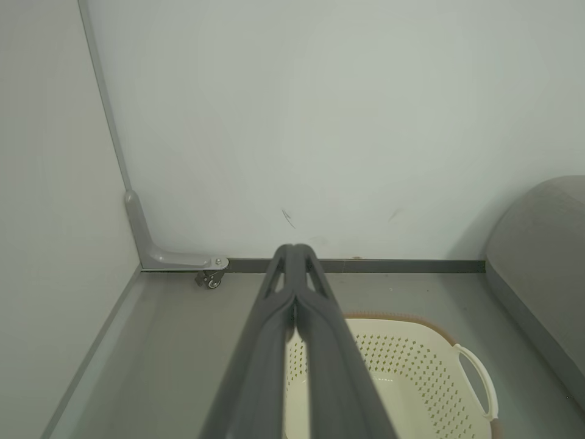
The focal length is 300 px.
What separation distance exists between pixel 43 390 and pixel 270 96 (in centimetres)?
57.4

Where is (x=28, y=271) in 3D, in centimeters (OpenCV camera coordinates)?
(-33.8, 6.7, 37.9)

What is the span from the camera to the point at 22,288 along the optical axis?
370 mm

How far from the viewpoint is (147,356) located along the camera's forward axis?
0.586 metres

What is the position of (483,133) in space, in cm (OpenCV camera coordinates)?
(40.0, -18.0, 59.8)

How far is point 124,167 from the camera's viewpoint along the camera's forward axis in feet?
1.949

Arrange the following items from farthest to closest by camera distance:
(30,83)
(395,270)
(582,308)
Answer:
(395,270) > (582,308) > (30,83)

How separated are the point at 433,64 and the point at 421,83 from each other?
0.038 meters

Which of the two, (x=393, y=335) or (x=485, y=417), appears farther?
(x=393, y=335)

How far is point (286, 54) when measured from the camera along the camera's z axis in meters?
0.509

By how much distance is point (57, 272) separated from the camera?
0.430 meters

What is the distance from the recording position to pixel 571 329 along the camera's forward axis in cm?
49.3

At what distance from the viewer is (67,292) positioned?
17.86 inches

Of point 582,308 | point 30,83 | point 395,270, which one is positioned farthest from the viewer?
point 395,270

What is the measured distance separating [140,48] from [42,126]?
0.210 m

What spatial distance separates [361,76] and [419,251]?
47.3 centimetres

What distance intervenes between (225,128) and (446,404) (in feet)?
2.009

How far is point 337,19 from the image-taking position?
478mm

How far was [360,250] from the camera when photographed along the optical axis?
76.8 centimetres

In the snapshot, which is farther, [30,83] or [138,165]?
[138,165]

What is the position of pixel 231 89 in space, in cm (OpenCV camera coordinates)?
(-11.0, -23.7, 53.8)

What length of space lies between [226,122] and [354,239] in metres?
0.410

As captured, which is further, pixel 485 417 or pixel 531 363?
pixel 531 363
